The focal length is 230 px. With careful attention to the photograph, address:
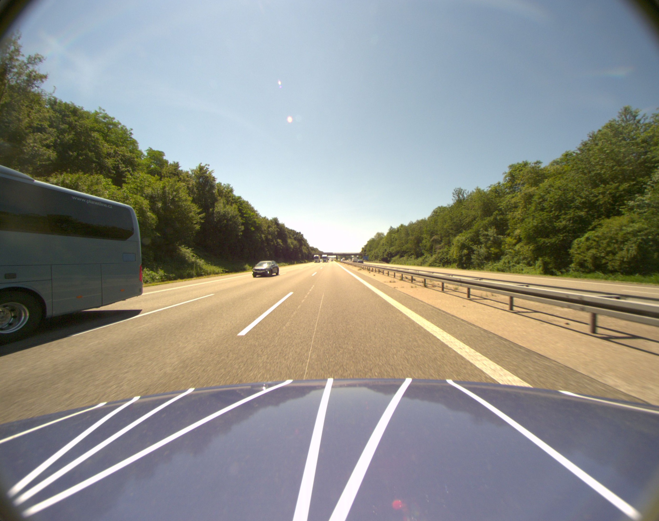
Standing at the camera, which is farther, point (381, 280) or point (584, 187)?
point (584, 187)

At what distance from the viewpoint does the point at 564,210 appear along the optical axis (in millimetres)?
26291

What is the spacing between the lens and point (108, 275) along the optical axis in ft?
21.8

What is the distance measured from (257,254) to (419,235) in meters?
51.1

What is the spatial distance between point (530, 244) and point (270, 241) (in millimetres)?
56297

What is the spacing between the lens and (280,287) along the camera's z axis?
1397cm

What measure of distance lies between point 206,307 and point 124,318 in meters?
2.24

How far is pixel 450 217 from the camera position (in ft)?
176

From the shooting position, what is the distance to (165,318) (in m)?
7.08

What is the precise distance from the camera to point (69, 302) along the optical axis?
18.4 ft

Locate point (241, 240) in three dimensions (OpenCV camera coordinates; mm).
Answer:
(-17242, -4359, 44469)

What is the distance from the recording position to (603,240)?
70.6 feet

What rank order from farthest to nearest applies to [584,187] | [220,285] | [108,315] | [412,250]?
1. [412,250]
2. [584,187]
3. [220,285]
4. [108,315]

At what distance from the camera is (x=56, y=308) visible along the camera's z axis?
17.9 ft

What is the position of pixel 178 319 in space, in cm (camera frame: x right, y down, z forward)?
(-451, 167, 686)

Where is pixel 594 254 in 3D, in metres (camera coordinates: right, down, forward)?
(25.37, -0.80, 22.26)

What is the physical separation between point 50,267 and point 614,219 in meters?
36.8

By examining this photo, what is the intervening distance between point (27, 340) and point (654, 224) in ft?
118

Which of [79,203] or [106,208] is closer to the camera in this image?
[79,203]

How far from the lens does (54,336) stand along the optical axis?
549cm

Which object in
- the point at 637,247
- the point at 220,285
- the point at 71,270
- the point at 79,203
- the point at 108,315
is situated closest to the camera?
the point at 71,270

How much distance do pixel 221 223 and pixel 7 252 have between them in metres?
31.8

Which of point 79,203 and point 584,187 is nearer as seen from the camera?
point 79,203
